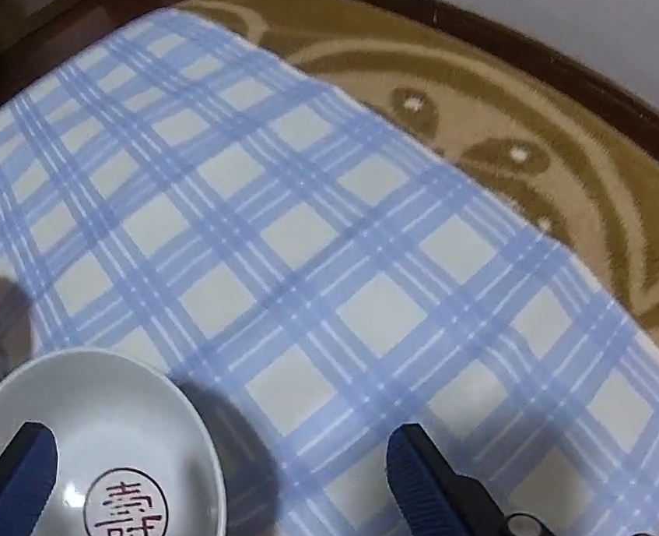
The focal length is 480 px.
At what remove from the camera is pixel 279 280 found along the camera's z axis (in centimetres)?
22.0

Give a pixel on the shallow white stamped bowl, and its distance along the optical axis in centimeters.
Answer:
(99, 507), 16.6 centimeters

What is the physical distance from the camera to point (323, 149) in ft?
0.857

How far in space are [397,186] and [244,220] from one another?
80 mm

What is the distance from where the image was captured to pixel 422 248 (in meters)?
0.222

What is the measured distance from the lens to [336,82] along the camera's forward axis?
0.305 m

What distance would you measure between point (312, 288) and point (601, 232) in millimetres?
165

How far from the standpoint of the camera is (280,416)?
188 millimetres

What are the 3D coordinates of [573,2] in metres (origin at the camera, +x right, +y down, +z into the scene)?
(0.534, -0.539, 0.790)

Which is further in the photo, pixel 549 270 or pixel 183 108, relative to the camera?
pixel 183 108

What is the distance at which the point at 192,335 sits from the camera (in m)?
0.209

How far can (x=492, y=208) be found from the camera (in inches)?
9.22

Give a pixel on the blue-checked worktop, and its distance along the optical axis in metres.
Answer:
(302, 266), 0.222 metres

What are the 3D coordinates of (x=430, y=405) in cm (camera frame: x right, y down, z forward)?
(4.2, 5.3, 18.2)

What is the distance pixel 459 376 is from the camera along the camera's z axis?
0.187m

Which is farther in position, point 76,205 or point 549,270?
point 76,205

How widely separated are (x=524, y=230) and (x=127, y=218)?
207mm

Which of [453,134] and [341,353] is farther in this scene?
[453,134]

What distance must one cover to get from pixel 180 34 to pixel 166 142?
0.485ft
